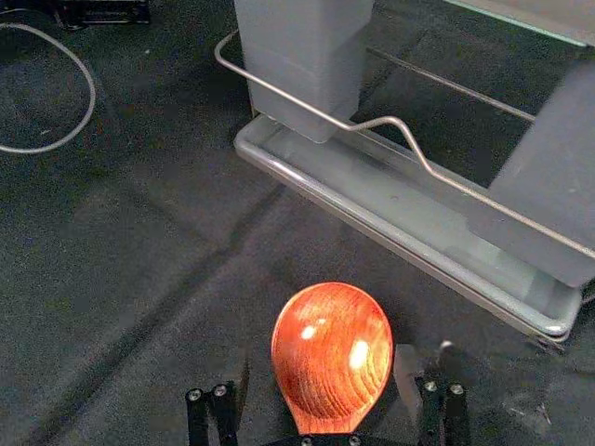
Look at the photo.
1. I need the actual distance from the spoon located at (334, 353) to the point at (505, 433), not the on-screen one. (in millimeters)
96
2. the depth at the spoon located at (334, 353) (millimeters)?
187
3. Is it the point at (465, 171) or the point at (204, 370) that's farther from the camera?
point at (465, 171)
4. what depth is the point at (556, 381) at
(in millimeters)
195
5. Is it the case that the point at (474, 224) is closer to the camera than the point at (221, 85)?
yes
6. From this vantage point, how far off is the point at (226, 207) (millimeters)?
256
